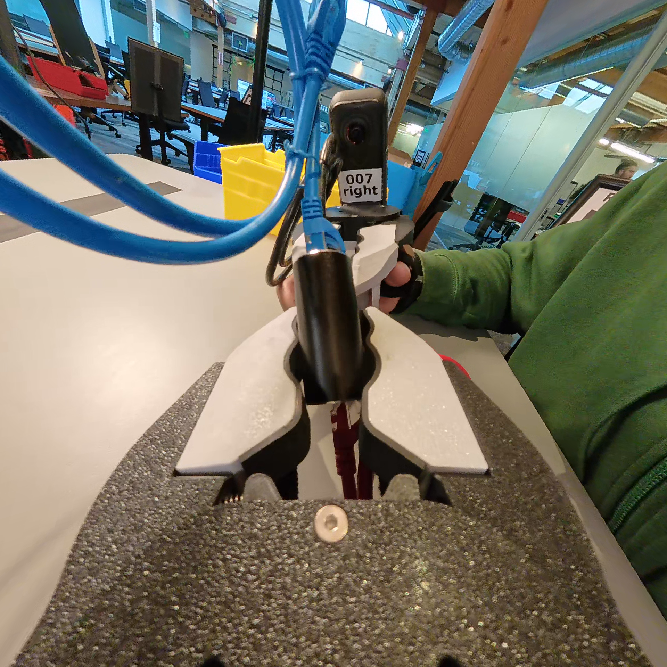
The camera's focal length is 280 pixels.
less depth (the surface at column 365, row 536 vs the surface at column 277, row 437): The surface at column 365, row 536.
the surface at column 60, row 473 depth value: 14.3 cm.
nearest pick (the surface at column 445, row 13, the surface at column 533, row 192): The surface at column 533, row 192.
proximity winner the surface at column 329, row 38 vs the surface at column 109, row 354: The surface at column 329, row 38.
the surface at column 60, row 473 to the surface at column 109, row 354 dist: 8.9 cm.
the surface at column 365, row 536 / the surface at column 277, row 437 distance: 3.0 cm.
